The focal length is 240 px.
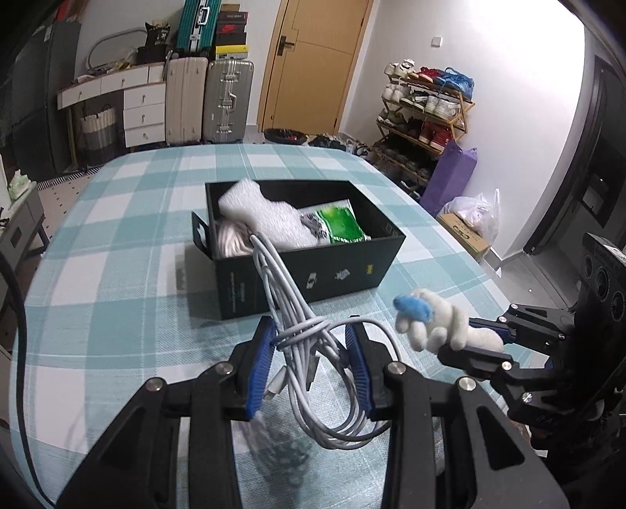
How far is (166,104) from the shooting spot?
1238 millimetres

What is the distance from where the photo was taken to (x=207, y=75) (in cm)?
122.9

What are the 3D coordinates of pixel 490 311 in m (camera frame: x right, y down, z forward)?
(0.270, 0.076, 0.283)

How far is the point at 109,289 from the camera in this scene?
18.1cm

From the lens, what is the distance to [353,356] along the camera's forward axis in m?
0.099

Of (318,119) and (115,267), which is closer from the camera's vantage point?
(115,267)

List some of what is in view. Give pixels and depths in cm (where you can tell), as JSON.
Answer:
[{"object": "green packet", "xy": [340, 227], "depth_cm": 24.7}, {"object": "open black box", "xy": [305, 251], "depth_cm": 17.8}, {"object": "shoe rack", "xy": [427, 114], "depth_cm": 119.5}, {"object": "coiled white cable", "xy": [301, 333]}]

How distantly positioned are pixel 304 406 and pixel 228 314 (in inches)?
4.73

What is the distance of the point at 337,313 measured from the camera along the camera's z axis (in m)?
0.232

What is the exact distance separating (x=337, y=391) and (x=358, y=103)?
2.693 metres

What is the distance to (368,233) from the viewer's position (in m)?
0.270

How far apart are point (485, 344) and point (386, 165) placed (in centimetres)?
189.9

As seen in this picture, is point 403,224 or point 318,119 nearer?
point 403,224

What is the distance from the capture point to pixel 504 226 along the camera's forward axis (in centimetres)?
110.7

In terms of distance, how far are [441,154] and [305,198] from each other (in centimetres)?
134.8

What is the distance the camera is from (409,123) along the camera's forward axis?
142.3 centimetres

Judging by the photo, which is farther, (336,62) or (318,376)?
(336,62)

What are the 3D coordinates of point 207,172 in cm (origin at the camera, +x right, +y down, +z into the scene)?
(-19.4, -16.3, 39.7)
